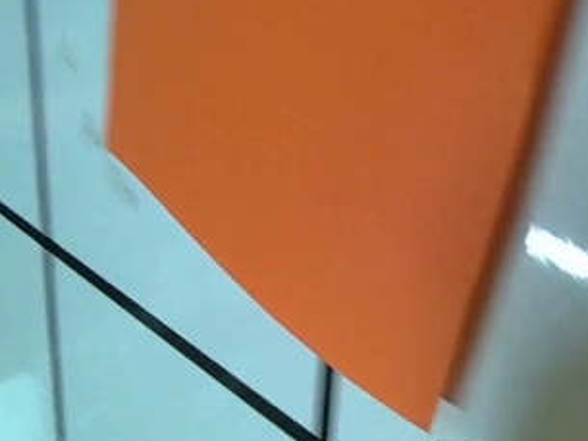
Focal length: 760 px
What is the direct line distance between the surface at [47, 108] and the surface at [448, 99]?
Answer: roughly 0.116 m
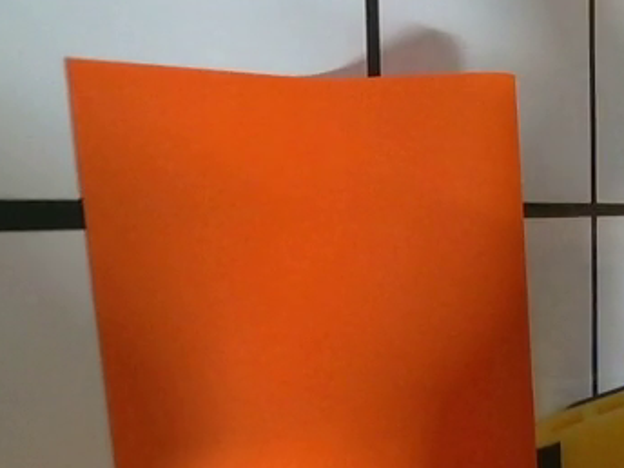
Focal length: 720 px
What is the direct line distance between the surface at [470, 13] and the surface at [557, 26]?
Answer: roughly 0.044 m
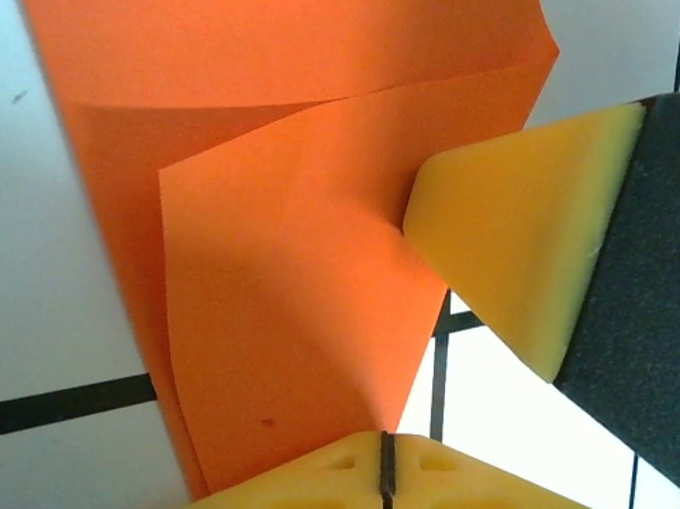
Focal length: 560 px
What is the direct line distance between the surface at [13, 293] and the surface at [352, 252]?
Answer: roughly 0.048 m
